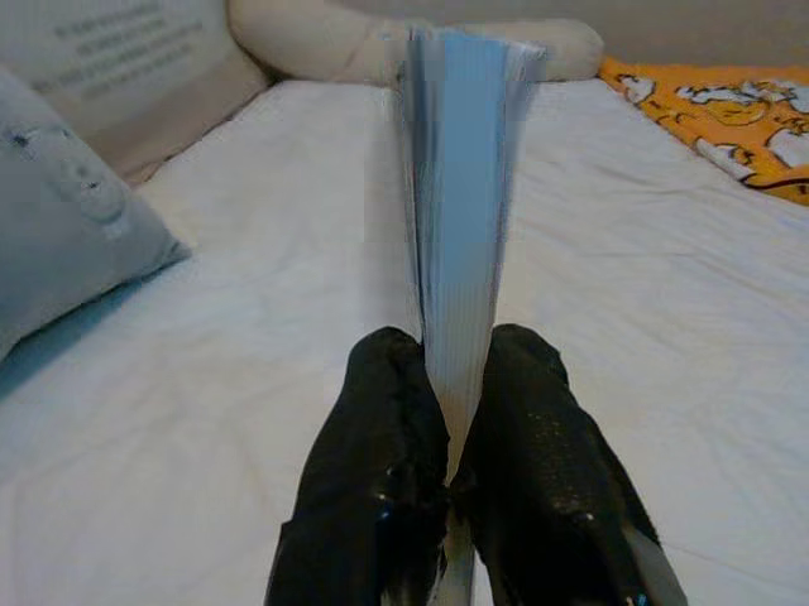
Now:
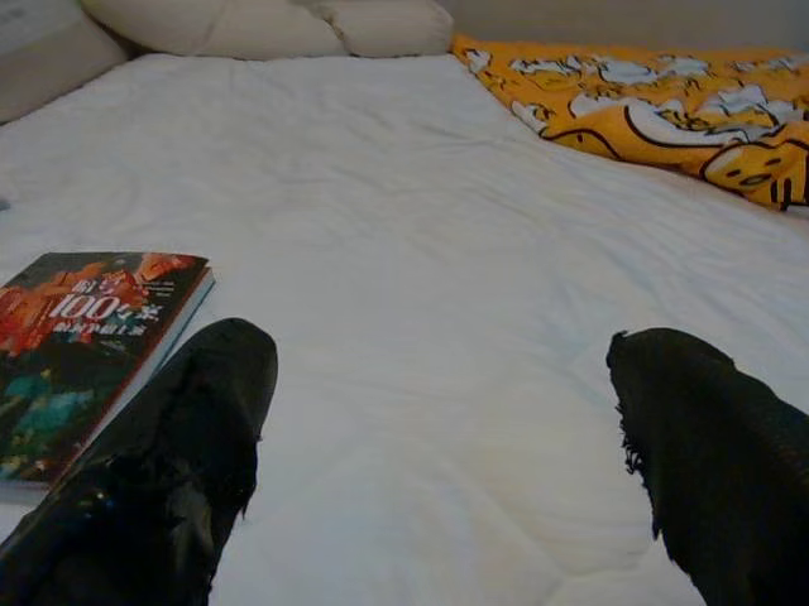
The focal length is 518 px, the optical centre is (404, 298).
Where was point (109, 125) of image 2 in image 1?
[267, 161]
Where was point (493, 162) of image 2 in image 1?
[697, 217]
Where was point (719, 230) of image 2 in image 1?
out of view
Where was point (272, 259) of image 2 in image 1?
hidden
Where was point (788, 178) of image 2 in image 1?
out of view
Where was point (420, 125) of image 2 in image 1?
[594, 167]
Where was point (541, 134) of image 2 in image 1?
[745, 181]
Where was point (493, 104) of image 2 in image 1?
[667, 140]
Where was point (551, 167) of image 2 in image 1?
[772, 226]
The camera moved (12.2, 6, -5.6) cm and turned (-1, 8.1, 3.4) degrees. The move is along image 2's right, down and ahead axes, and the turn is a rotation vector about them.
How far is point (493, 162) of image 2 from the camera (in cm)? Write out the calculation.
Match in image 1: (697, 217)
Lens distortion: small
Without the rotation = (697, 217) rotated by (1, -8.1, -3.4) degrees = (603, 199)
Shift in x = 603 - 493 = 110 px
Pixels from centre = 603 - 404 = 199 px
Depth = (focal length * move right - pixels from centre * move ahead) / shift = (518 * 12.2 - 199 * (-5.6)) / 110 = (6319.6 - (-1114.4)) / 110 = 7434 / 110 = 67.6 cm
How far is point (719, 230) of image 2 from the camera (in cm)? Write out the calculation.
Match in image 1: out of view, so can't triangulate
Estimated depth: about 53.2 cm
